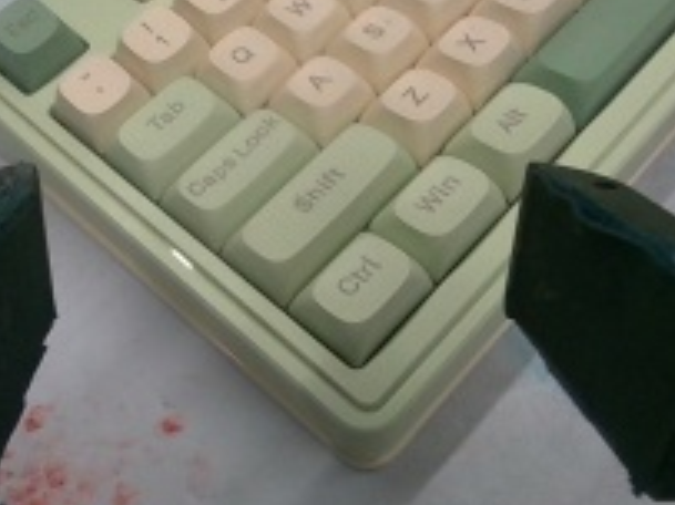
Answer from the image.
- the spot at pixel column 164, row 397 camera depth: 0.156 meters
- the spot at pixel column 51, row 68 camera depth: 0.165 meters
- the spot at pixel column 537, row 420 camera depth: 0.150 meters
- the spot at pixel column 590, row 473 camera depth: 0.145 meters
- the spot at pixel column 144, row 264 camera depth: 0.158 meters
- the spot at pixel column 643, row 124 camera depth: 0.160 meters
